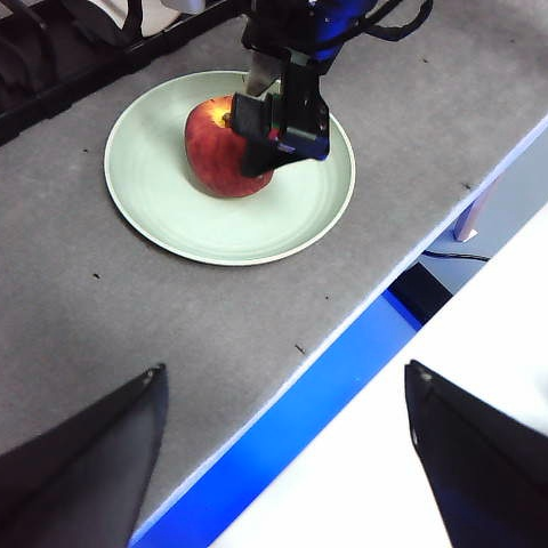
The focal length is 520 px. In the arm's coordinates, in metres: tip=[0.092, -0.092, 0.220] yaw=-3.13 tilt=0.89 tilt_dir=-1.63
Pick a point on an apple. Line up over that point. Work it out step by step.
Apple: at (214, 147)
Where the gripper would land: (257, 498)
Error right in the picture ≈ -0.038 m
Error up in the picture ≈ 0.224 m
Picture right, in the arm's axes = (cos(yaw), sin(yaw)) = (cos(-3.13), sin(-3.13)) = (-1.000, -0.012)
Picture up, in the arm's axes = (-sin(yaw), cos(yaw)) = (0.012, -1.000)
Move = error right × picture right + error up × picture up = -0.038 × (-1.000, -0.012) + 0.224 × (0.012, -1.000) = (0.041, -0.224) m
New position = tip + move = (0.092, -0.092) + (0.041, -0.224) = (0.133, -0.316) m
Distance to move = √(0.041² + (-0.224)²) = 0.228 m
Lined up before the move (within 0.02 m)? 0.228 ≥ 0.02, so no
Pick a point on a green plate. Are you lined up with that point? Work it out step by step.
Green plate: at (257, 228)
Where the gripper would land: (257, 498)
Error right in the picture ≈ -0.005 m
Error up in the picture ≈ 0.197 m
Picture right, in the arm's axes = (cos(yaw), sin(yaw)) = (cos(-3.13), sin(-3.13)) = (-1.000, -0.012)
Picture up, in the arm's axes = (-sin(yaw), cos(yaw)) = (0.012, -1.000)
Move = error right × picture right + error up × picture up = -0.005 × (-1.000, -0.012) + 0.197 × (0.012, -1.000) = (0.007, -0.197) m
New position = tip + move = (0.092, -0.092) + (0.007, -0.197) = (0.099, -0.289) m
Distance to move = √(0.007² + (-0.197)²) = 0.197 m
Lined up (within 0.02 m)? 0.197 ≥ 0.02, so no
